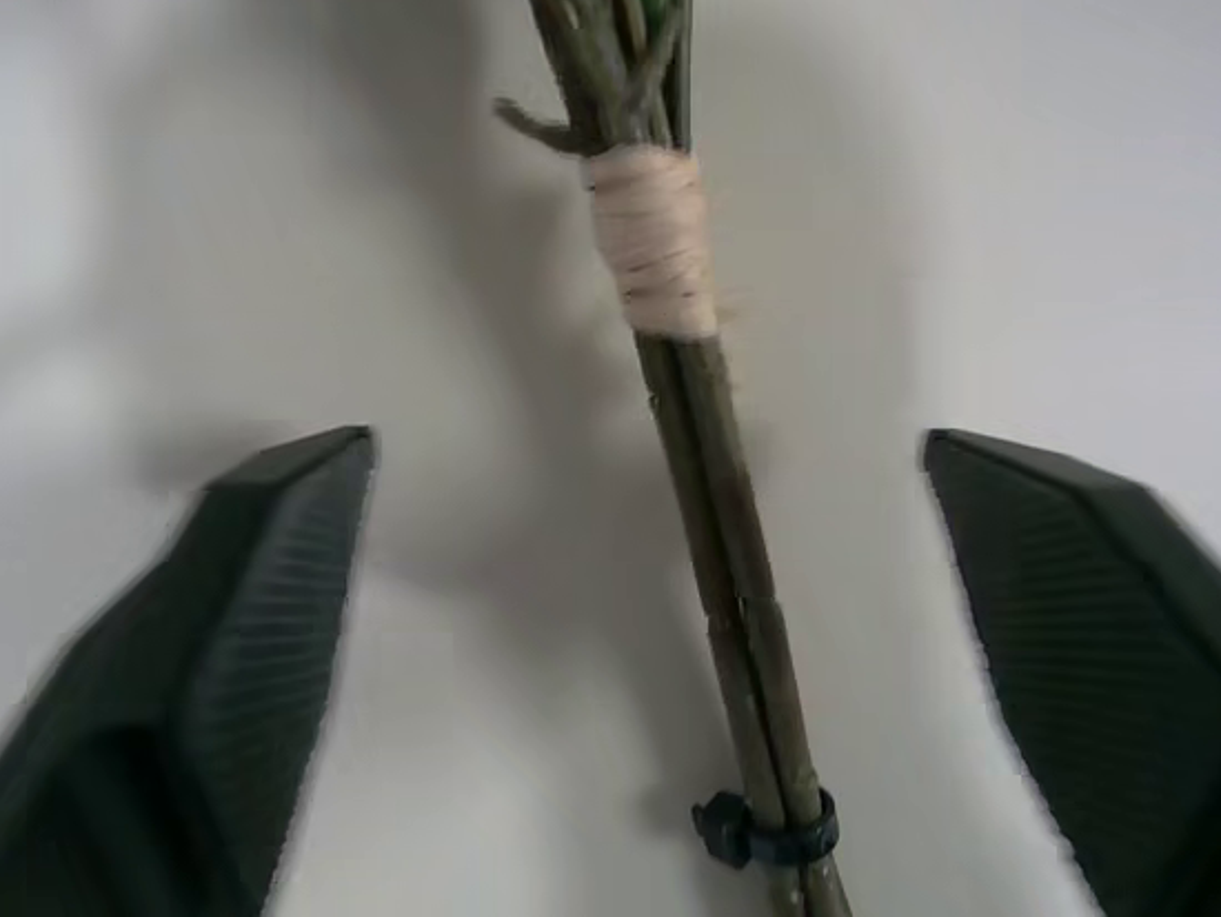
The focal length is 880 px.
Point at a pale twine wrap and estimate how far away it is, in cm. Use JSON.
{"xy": [651, 240], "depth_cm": 10.6}
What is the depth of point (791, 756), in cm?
11.3
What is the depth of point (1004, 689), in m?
0.086
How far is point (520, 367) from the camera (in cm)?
12.3
